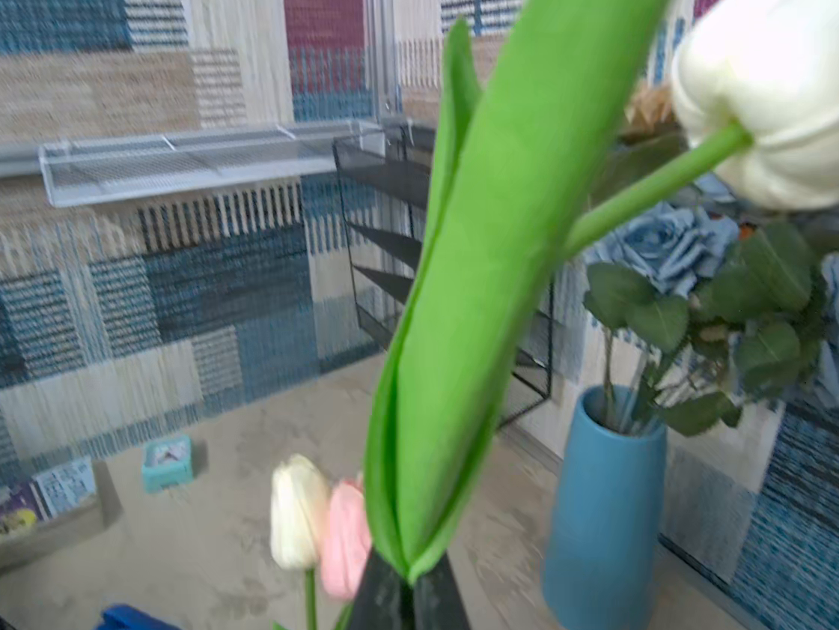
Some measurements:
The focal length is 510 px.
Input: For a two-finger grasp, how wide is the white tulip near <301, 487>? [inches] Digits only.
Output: 1.0
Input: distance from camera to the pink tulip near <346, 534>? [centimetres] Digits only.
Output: 21.2
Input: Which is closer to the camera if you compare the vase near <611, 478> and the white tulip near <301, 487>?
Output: white tulip
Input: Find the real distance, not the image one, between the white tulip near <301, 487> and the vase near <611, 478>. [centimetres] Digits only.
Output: 28.1
